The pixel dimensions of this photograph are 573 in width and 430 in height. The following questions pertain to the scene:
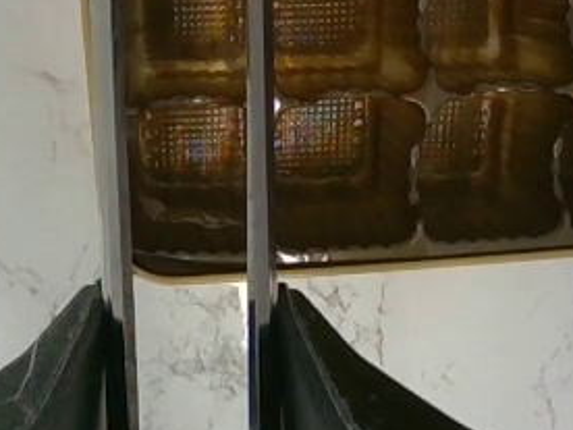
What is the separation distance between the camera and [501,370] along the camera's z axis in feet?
1.044

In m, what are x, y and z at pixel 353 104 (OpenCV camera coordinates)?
(0.018, -0.031, 0.228)

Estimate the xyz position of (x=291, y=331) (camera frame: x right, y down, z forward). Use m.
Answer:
(0.001, 0.017, 0.121)

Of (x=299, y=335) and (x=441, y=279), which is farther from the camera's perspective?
(x=441, y=279)

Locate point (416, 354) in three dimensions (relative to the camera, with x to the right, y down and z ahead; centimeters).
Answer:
(4.7, 5.1, 30.9)

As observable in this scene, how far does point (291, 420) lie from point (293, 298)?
27 mm

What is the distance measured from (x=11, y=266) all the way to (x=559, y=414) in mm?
216

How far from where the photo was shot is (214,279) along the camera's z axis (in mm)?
223

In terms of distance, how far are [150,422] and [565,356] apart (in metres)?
0.159

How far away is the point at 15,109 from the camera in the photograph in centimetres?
25.7

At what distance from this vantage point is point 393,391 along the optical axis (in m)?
0.098

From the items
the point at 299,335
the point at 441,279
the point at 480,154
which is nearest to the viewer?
the point at 299,335

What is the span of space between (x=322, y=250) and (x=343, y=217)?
0.50 inches

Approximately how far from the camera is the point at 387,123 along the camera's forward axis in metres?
0.230

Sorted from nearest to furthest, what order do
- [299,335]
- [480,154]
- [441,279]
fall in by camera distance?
[299,335], [480,154], [441,279]

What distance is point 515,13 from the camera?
0.746 feet

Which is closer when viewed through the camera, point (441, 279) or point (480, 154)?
point (480, 154)

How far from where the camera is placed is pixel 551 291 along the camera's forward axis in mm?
311

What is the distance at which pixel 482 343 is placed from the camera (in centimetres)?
31.3

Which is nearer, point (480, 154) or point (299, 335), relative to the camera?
point (299, 335)

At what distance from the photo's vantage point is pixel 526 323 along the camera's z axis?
0.314 m

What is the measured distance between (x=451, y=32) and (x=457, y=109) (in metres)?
0.024

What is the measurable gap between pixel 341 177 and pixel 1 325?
0.436ft
